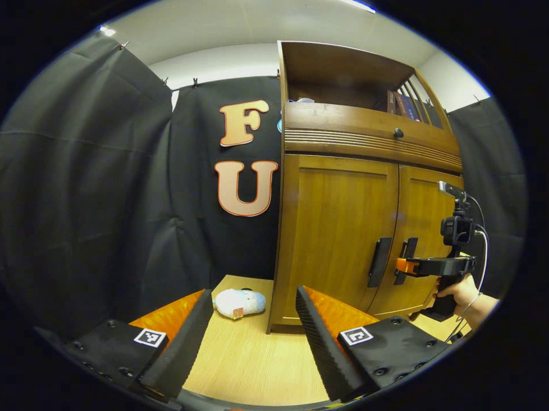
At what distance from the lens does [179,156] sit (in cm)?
52.5

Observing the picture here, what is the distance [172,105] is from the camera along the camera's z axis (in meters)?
0.530

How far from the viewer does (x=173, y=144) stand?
1.717 ft

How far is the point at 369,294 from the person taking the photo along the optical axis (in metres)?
0.221

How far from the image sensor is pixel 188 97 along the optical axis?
0.526m

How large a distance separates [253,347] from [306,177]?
30.2 cm

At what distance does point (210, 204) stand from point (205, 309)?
0.468 metres

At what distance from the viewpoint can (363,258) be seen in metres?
0.217

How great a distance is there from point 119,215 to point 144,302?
0.317m

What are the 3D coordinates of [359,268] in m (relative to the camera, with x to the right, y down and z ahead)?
(0.119, 0.096, 0.218)

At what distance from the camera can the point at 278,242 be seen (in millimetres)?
224

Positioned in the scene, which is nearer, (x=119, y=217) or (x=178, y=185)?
(x=119, y=217)

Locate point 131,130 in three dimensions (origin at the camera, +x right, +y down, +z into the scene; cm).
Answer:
(-42.1, -26.5, 38.1)

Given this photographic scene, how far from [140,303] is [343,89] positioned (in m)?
0.972

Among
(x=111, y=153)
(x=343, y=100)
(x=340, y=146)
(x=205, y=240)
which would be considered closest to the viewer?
(x=340, y=146)

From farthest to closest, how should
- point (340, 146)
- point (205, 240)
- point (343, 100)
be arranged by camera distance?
point (205, 240) > point (343, 100) > point (340, 146)

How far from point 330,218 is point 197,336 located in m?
0.193

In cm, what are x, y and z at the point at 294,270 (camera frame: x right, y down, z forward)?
(2.8, 9.4, 22.1)

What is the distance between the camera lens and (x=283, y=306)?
0.739 ft

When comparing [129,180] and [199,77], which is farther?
[199,77]

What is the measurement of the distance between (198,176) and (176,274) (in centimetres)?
36.5

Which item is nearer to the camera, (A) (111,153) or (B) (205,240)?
(A) (111,153)

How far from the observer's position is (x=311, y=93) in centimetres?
43.7
